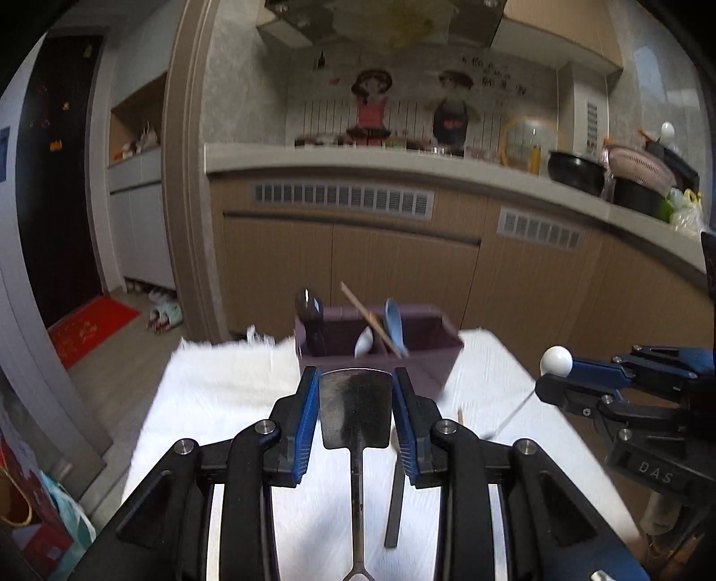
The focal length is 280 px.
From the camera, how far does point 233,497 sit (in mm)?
49

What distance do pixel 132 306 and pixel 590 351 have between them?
8.026 ft

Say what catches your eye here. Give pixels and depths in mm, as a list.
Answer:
- white cloth (215, 402): 326 mm

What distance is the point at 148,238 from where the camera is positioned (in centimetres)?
131.7

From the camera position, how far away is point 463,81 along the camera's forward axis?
91.6 centimetres

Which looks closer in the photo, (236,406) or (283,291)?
(236,406)

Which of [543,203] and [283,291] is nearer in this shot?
[543,203]

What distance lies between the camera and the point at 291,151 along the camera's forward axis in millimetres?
731

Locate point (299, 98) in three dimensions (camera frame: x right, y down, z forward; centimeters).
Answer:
(-30.5, -110.7, 115.8)

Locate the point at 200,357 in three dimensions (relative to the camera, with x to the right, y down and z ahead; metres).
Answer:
(-0.260, 0.089, 0.401)

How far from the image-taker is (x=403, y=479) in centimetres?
25.6

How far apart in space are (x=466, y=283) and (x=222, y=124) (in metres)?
1.083

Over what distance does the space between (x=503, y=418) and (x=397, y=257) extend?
58.9 cm

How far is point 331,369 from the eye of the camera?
0.272 metres

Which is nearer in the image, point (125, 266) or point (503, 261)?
point (503, 261)

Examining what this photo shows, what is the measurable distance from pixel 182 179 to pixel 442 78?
3.997 ft

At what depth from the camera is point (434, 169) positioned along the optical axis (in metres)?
0.655

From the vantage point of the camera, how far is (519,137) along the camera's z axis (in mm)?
959
